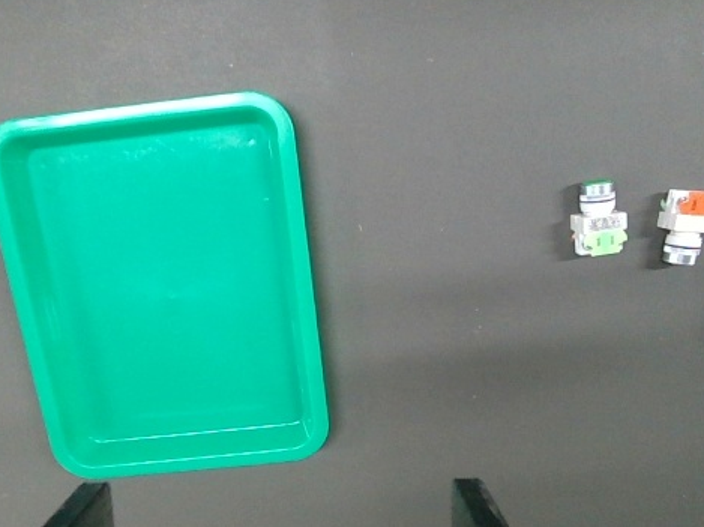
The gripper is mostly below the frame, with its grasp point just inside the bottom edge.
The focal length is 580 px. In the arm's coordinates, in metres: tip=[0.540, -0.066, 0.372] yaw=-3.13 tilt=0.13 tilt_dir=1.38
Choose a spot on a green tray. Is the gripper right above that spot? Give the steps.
Green tray: pixel (152, 231)
Going straight down, the gripper lands at: (320, 280)
Error right in the picture ≈ -0.150 m
Error up in the picture ≈ 0.047 m
Picture right, in the arm's axes = (cos(yaw), sin(yaw)) = (cos(-3.13), sin(-3.13)) = (-1.000, -0.012)
Picture up, in the arm's axes = (-sin(yaw), cos(yaw)) = (0.012, -1.000)
Move = error right * picture right + error up * picture up = -0.150 * (-1.000, -0.012) + 0.047 * (0.012, -1.000) = (0.151, -0.045) m
Target = tip + move = (0.540, -0.066) + (0.151, -0.045) = (0.691, -0.111) m
Distance to move = sqrt(0.151^2 + (-0.045)^2) = 0.158 m
Lined up (within 0.02 m)? 0.158 >= 0.02, so no
